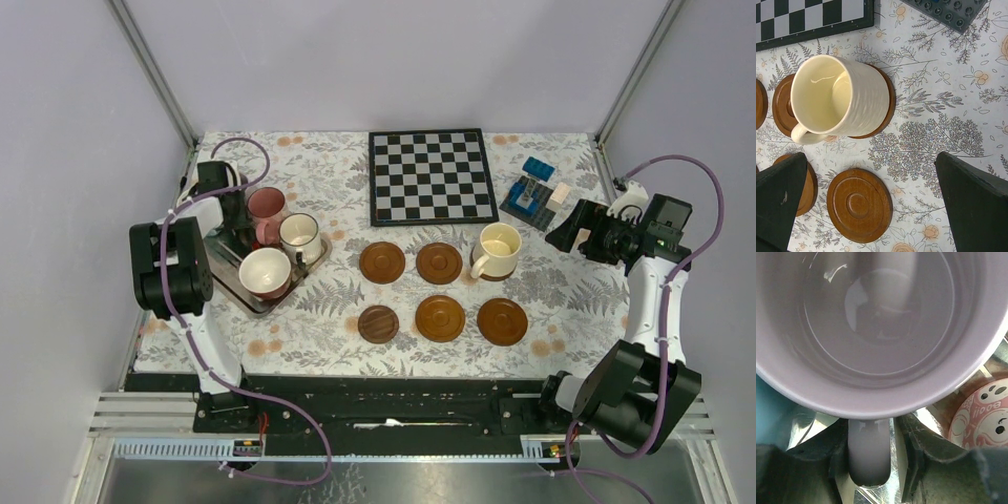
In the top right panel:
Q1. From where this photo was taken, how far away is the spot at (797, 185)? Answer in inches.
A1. 5.0 in

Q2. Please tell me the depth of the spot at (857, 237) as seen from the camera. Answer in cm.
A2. 33.4 cm

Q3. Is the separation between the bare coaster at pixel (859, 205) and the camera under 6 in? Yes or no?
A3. no

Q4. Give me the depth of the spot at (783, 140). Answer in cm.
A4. 40.9 cm

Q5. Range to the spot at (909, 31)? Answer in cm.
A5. 30.8 cm

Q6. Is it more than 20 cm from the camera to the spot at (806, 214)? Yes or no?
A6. yes

